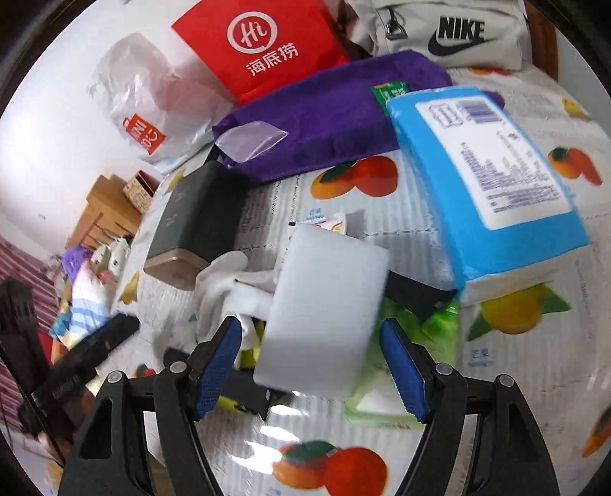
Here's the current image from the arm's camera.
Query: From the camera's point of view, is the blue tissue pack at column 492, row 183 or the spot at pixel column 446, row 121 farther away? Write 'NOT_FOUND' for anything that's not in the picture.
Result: spot at pixel column 446, row 121
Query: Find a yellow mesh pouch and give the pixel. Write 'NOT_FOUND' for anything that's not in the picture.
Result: NOT_FOUND
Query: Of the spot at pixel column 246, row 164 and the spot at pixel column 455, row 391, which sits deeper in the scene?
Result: spot at pixel column 246, row 164
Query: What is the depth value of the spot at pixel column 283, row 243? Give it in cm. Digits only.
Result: 20.7
